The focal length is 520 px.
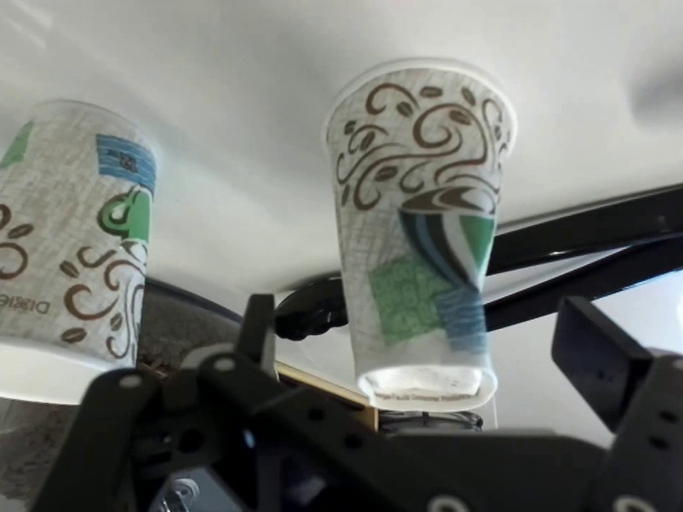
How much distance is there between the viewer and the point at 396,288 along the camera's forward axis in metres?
0.17

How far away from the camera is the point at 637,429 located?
0.09 meters

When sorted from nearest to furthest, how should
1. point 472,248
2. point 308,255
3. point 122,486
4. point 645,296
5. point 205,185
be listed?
point 122,486 → point 472,248 → point 205,185 → point 308,255 → point 645,296

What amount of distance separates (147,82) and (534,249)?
0.20 m

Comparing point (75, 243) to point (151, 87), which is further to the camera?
point (151, 87)

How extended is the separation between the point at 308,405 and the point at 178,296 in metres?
0.32

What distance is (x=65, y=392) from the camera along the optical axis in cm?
21.8

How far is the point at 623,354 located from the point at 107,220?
0.18m

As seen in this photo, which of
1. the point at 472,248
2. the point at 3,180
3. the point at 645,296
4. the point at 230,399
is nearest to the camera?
the point at 230,399

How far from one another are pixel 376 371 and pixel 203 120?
13.7 centimetres

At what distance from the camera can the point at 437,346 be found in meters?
0.16

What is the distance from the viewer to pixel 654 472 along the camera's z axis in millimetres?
78

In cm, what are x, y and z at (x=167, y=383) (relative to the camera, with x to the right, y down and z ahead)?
(-3.8, 2.8, 11.2)

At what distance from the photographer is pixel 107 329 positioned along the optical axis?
7.44 inches

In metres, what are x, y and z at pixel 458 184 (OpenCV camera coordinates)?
(0.040, -0.024, 0.181)

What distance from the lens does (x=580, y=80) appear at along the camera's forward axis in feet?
0.68

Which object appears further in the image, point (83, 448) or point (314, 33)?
point (314, 33)

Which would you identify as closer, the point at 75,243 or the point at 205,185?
the point at 75,243

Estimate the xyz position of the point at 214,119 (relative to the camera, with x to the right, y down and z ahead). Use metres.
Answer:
(-0.057, -0.061, 0.230)

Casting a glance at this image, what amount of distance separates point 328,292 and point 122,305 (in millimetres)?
170

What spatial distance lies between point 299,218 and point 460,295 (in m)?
0.15

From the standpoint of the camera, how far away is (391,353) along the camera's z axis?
0.17 meters

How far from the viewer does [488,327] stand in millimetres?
369
